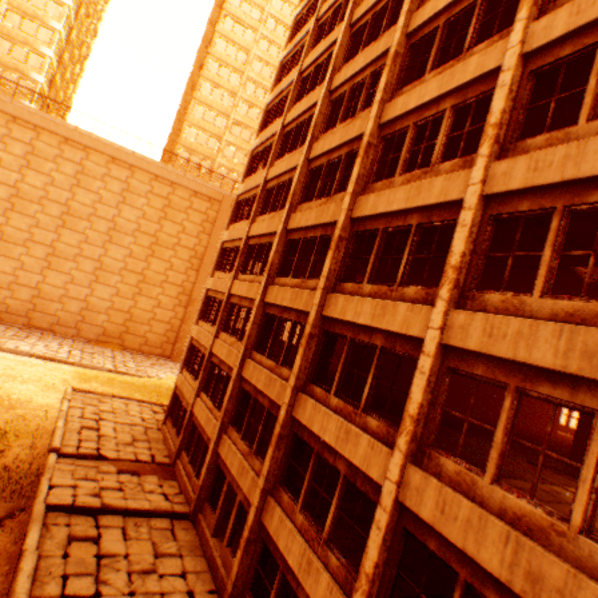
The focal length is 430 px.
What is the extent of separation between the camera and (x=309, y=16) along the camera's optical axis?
81.8 ft

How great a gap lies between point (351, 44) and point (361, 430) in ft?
51.5

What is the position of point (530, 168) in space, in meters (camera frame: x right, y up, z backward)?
(4.10, 2.30, -7.30)

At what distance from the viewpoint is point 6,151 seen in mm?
38421

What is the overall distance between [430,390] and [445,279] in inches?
85.7

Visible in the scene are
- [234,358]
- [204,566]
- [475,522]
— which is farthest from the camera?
[234,358]

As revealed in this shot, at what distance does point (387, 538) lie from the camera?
783 centimetres

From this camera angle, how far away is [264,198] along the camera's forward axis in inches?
858

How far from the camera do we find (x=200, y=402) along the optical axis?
2046cm

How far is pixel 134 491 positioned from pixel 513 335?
52.5 feet

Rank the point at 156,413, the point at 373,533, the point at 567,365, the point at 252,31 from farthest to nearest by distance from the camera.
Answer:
the point at 252,31 → the point at 156,413 → the point at 373,533 → the point at 567,365

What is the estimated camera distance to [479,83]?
30.8 feet

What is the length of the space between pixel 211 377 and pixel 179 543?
7.66 meters

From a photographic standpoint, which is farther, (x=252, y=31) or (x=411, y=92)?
(x=252, y=31)

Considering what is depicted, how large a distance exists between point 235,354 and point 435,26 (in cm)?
1351

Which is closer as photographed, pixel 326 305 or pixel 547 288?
pixel 547 288

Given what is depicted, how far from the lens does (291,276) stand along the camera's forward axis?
1569 cm

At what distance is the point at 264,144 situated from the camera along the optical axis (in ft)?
81.2

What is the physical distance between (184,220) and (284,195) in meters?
28.2

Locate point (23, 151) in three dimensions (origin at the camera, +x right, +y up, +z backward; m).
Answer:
(-24.02, 12.96, -38.92)

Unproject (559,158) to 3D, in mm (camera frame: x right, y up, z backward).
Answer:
(4339, 2336, -6825)

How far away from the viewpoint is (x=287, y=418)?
12.4m

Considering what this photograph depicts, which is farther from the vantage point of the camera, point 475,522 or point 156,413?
point 156,413
